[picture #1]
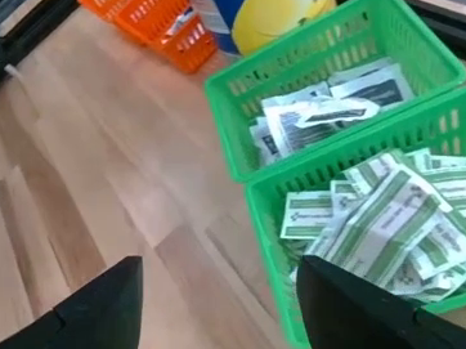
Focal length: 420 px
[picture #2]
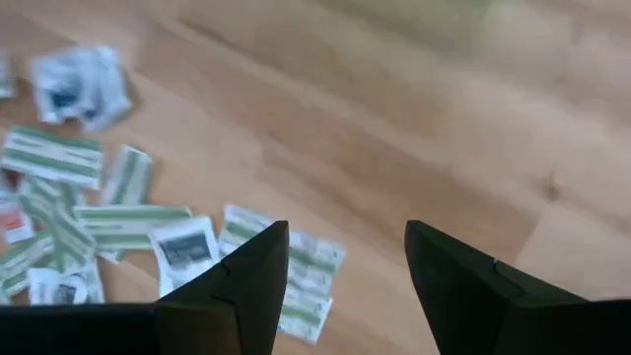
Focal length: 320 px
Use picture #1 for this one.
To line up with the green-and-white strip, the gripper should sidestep right.
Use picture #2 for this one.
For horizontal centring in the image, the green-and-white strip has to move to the right.
